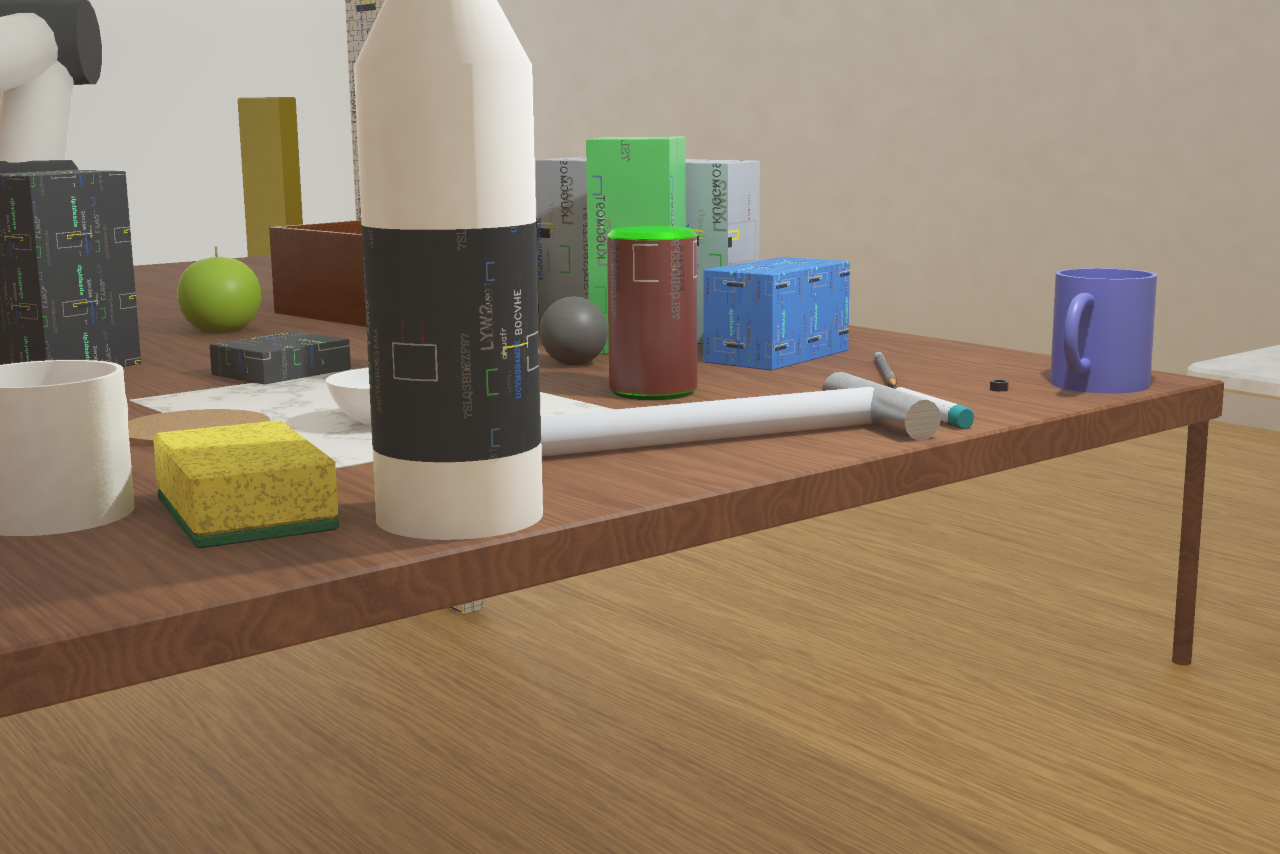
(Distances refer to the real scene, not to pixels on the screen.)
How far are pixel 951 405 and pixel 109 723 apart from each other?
1529mm

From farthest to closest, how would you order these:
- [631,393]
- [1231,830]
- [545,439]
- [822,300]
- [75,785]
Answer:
[75,785]
[1231,830]
[822,300]
[631,393]
[545,439]

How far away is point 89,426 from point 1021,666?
1785mm

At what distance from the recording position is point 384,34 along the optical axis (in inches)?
28.30

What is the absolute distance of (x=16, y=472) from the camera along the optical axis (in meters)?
0.762

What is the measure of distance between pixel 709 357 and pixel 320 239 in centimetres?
47.1

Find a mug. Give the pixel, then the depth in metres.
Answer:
(63, 447), 0.766 metres

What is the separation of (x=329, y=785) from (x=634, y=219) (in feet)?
3.232

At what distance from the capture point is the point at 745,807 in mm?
1845

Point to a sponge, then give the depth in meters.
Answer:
[245,483], 0.748 meters

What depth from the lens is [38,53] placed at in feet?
4.693

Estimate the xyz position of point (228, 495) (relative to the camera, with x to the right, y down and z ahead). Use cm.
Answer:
(-20.4, 3.4, 74.5)

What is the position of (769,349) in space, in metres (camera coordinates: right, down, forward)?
(0.104, -0.063, 1.213)

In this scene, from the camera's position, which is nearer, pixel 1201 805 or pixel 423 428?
pixel 423 428

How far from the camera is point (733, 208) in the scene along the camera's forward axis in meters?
1.316

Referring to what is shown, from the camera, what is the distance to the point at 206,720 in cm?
212.2

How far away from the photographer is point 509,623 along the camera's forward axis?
8.214ft

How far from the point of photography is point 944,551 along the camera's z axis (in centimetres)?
287.6

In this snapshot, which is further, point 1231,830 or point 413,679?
point 413,679
